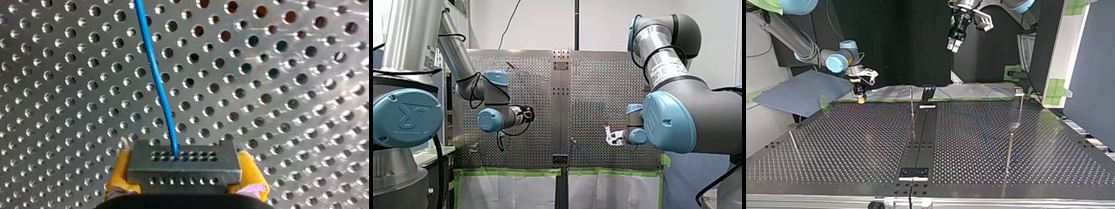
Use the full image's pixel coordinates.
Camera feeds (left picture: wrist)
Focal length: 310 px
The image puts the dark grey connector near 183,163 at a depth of 11.5 cm.
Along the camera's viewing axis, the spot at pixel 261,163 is 26.1 cm out.
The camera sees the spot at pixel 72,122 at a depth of 28.7 cm.
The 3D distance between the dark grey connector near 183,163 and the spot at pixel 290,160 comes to 16.8 cm.
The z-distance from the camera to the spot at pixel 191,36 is 23.5 cm.
